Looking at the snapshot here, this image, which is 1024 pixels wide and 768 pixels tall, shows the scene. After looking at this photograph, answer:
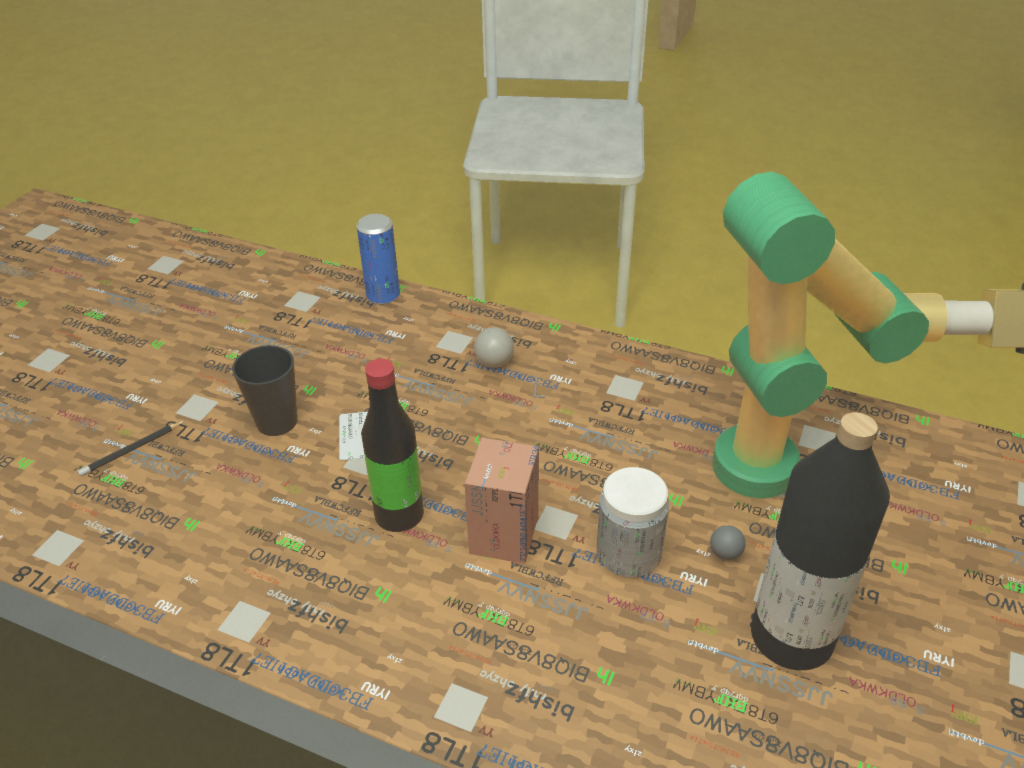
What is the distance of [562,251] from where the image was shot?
9.372 feet

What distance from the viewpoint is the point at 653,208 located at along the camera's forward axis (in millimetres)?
3034

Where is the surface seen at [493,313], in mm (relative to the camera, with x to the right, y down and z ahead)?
(-28, -107, 1453)

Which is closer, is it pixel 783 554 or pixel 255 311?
pixel 783 554

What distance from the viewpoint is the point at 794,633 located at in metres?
0.952

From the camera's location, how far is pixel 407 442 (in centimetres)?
105.1

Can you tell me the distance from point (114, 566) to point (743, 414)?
2.472 feet

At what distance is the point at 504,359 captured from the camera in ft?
4.364

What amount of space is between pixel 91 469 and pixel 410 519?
425 millimetres

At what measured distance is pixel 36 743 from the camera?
716mm

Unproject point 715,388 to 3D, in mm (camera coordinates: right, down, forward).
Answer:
(281, 6, 1319)

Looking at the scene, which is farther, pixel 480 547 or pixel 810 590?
pixel 480 547

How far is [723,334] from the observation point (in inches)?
100.38

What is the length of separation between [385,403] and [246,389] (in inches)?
10.49

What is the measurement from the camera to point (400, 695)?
3.192 feet

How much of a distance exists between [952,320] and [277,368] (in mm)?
855

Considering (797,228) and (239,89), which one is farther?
(239,89)
